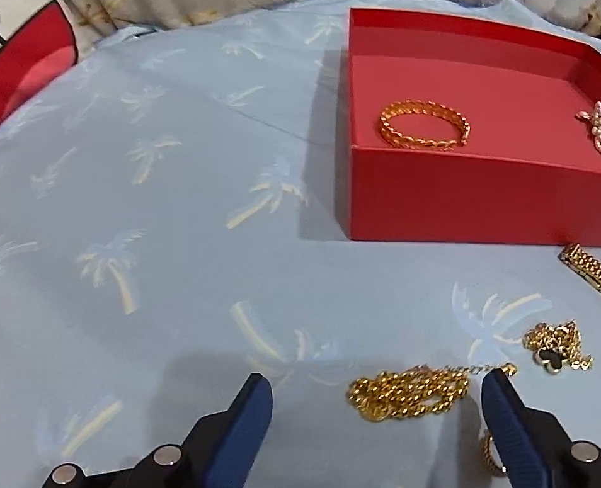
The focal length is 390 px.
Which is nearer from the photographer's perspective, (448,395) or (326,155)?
(448,395)

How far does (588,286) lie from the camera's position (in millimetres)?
142

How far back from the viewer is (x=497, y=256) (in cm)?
15.9

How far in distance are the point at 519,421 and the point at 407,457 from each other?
4.3 centimetres

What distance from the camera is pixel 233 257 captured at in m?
0.17

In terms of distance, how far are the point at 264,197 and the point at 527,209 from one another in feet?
0.41

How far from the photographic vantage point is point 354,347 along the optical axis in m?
0.13

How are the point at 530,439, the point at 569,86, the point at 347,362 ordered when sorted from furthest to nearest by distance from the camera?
the point at 569,86 → the point at 347,362 → the point at 530,439

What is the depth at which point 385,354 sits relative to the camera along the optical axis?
0.13 m

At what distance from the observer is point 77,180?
22.8 centimetres

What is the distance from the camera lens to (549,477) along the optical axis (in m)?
0.06

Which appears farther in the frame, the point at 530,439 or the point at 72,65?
the point at 72,65

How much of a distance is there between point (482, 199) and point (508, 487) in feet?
0.36

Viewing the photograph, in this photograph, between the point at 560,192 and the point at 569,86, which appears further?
the point at 569,86

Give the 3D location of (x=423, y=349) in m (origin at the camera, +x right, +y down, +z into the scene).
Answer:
(0.044, 0.038, 0.131)

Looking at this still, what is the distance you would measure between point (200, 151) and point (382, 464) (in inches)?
7.88

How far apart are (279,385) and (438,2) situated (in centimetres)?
47.0

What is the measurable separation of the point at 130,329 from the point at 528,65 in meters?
0.39

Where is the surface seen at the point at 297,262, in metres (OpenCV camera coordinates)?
(-0.001, 0.008, 0.165)

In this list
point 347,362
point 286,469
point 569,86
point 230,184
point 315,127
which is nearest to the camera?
point 286,469

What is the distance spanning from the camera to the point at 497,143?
0.22 metres

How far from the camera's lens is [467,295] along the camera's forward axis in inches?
5.75

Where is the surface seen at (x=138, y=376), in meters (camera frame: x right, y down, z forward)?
(-0.063, 0.047, 0.131)
